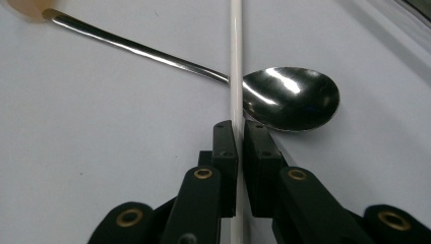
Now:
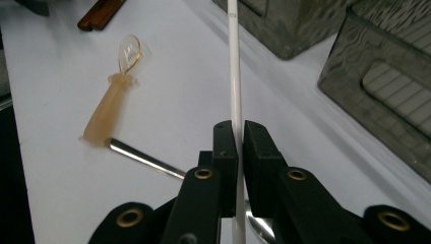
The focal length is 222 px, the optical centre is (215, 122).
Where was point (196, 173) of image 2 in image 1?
on the gripper
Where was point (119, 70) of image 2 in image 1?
out of view
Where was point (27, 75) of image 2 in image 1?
out of view
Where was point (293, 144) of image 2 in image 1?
[299, 16]
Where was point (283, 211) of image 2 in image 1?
on the gripper
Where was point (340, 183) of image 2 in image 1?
[358, 59]
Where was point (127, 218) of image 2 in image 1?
on the gripper
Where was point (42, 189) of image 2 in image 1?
out of view
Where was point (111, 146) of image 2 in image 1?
[54, 21]
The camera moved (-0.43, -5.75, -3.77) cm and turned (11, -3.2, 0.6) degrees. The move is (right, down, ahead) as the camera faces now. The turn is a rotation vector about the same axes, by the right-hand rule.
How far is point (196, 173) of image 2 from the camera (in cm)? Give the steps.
In image 1: it moves with the camera, so can't triangulate
Depth ≈ 6.9 cm
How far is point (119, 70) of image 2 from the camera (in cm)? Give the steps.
In image 1: out of view, so can't triangulate
Depth ≈ 24.5 cm
